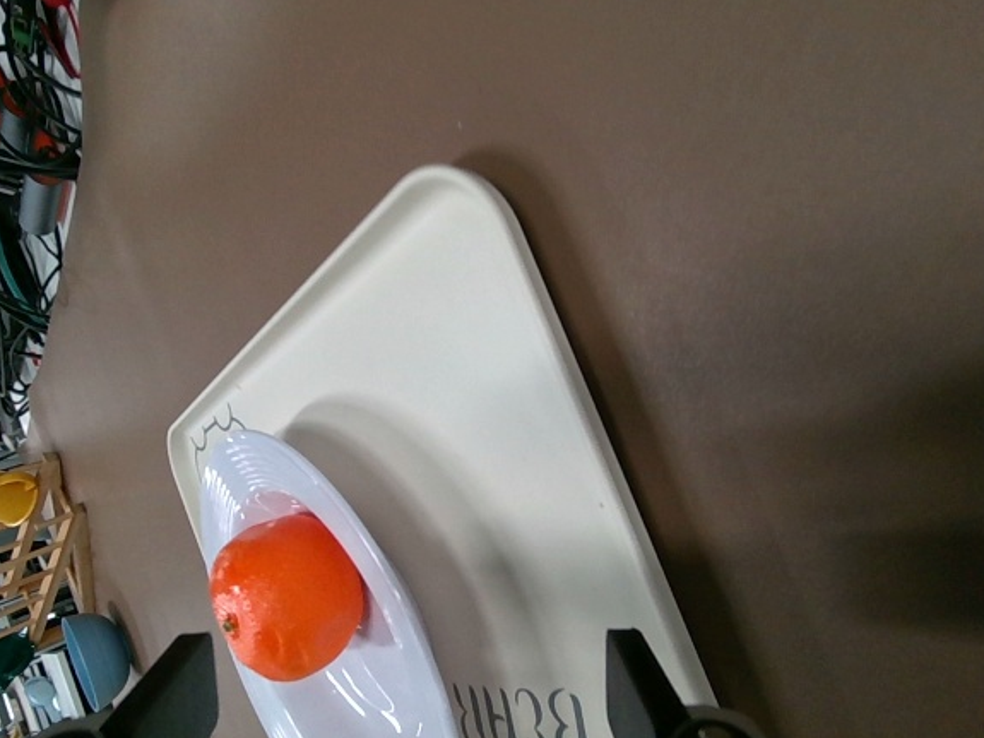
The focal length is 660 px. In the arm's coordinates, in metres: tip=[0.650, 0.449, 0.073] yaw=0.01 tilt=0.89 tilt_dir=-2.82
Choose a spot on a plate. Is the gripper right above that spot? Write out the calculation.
Plate: at (361, 733)
Spot straight below the gripper: (585, 538)
Gap right in the image ~ -0.139 m
Gap up in the image ~ -0.191 m
Image right, in the arm's axes = (cos(yaw), sin(yaw)) = (cos(0.01), sin(0.01)) = (1.000, 0.010)
Image up, in the arm's axes = (-sin(yaw), cos(yaw)) = (-0.010, 1.000)
Move = gap right * image right + gap up * image up = -0.139 * (1.000, 0.010) + (-0.191) * (-0.010, 1.000) = (-0.137, -0.192) m
Goal = tip + move = (0.650, 0.449) + (-0.137, -0.192) = (0.513, 0.257) m
Distance to move = sqrt((-0.137)**2 + (-0.192)**2) = 0.236 m
Lined up (within 0.02 m)? 0.236 >= 0.02, so no
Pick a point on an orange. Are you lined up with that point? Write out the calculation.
Orange: at (286, 591)
Spot straight below the gripper: (585, 538)
Gap right in the image ~ -0.121 m
Gap up in the image ~ -0.065 m
Image right, in the arm's axes = (cos(yaw), sin(yaw)) = (cos(0.01), sin(0.01)) = (1.000, 0.010)
Image up, in the arm's axes = (-sin(yaw), cos(yaw)) = (-0.010, 1.000)
Move = gap right * image right + gap up * image up = -0.121 * (1.000, 0.010) + (-0.065) * (-0.010, 1.000) = (-0.120, -0.066) m
Goal = tip + move = (0.650, 0.449) + (-0.120, -0.066) = (0.530, 0.383) m
Distance to move = sqrt((-0.120)**2 + (-0.066)**2) = 0.137 m
Lined up (within 0.02 m)? 0.137 >= 0.02, so no
